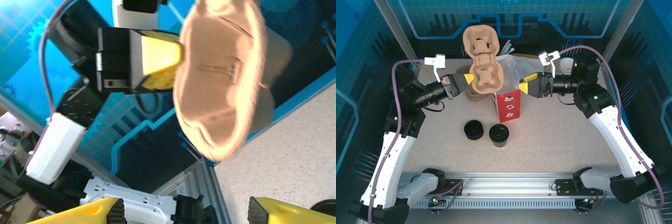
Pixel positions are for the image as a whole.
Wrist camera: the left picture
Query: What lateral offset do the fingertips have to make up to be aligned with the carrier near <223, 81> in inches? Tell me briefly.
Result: About 1.2 in right, I think.
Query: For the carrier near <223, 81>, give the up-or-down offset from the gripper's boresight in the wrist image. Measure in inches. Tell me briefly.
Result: Approximately 0.3 in up.
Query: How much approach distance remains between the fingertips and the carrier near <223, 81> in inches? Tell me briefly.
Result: 5.0 in along the approach axis.
